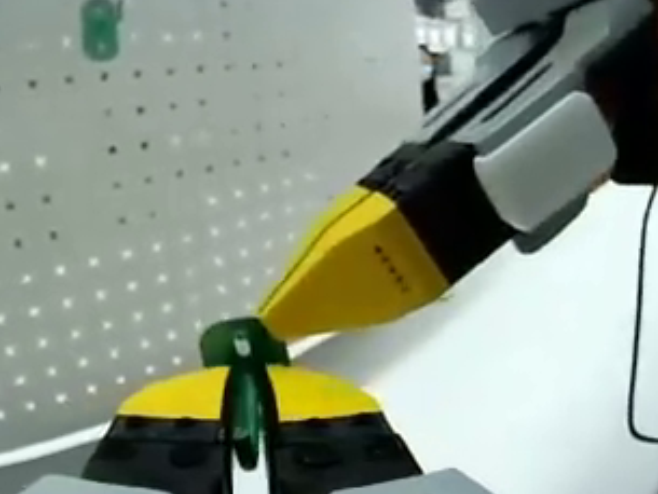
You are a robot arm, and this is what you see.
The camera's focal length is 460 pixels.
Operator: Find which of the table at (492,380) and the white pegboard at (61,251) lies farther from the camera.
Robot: The table.
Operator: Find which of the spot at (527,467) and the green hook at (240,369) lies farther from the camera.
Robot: The spot at (527,467).
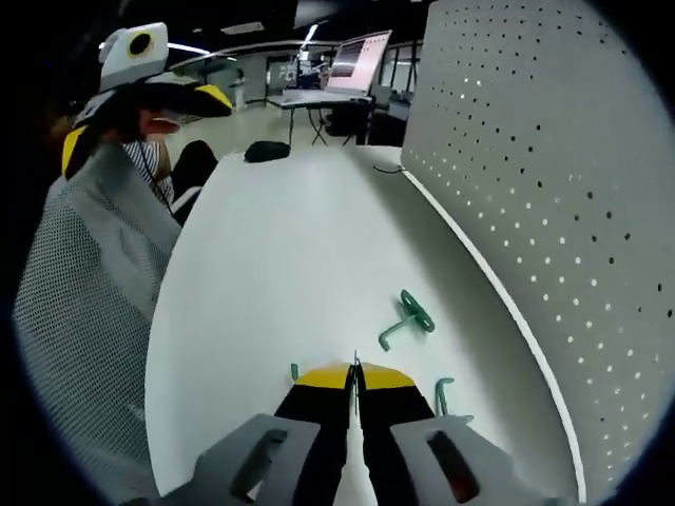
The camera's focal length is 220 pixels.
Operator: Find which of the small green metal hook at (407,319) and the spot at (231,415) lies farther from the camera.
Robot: The small green metal hook at (407,319).
